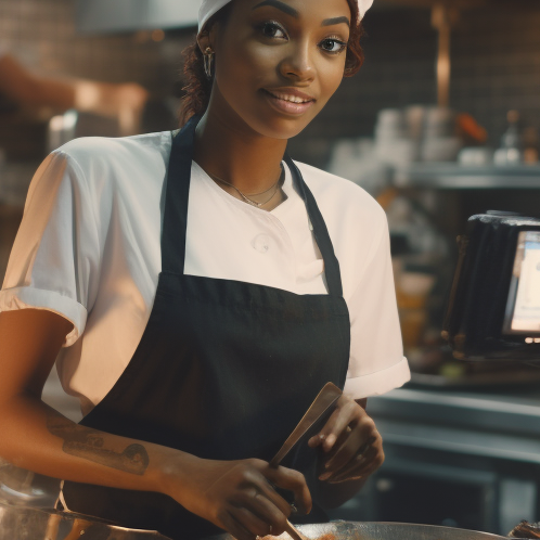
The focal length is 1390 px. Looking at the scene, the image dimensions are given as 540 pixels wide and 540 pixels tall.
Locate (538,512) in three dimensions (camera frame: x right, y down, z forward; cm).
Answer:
(66, 59, 342)

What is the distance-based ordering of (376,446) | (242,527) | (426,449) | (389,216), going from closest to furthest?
(242,527) < (376,446) < (426,449) < (389,216)

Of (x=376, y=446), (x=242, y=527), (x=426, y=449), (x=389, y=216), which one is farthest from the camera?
(x=389, y=216)

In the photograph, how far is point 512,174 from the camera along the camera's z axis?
402 cm

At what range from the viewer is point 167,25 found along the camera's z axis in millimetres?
4586

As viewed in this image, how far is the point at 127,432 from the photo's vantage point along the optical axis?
5.70 ft

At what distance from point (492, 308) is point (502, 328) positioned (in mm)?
24

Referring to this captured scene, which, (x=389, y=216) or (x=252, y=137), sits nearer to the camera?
(x=252, y=137)

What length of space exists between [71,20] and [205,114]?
4.48 meters

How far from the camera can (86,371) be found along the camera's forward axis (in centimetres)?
176

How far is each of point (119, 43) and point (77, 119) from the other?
1.51 meters

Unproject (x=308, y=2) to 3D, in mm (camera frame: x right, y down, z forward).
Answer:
(48, -335, 1726)

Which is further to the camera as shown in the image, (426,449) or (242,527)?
(426,449)

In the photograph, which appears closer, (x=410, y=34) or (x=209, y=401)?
(x=209, y=401)

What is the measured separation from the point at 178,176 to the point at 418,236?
2799 mm

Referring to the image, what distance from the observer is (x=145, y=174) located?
179cm

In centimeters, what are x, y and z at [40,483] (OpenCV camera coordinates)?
(-58, 54, 354)

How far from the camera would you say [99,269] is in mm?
1728

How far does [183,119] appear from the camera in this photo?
202 cm

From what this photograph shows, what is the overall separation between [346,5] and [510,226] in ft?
1.72

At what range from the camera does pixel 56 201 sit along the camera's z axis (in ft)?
5.61

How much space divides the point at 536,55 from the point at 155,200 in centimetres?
299

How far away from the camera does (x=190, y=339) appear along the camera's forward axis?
1.72 m
